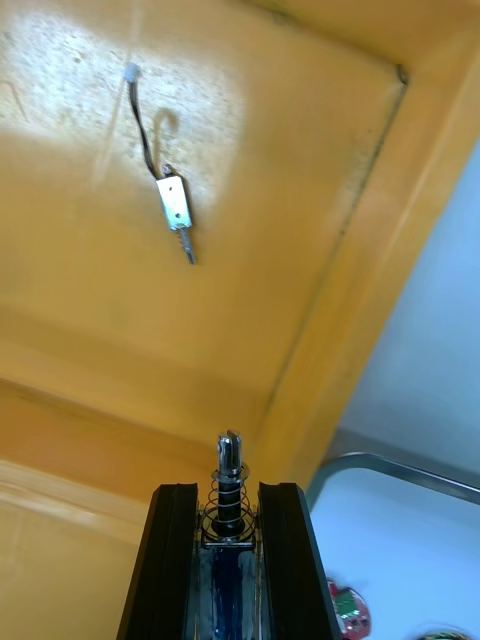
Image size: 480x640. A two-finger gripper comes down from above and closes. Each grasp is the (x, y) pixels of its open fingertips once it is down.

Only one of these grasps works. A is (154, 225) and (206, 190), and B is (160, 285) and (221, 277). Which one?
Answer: A

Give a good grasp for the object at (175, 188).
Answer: [[156, 230], [210, 213]]

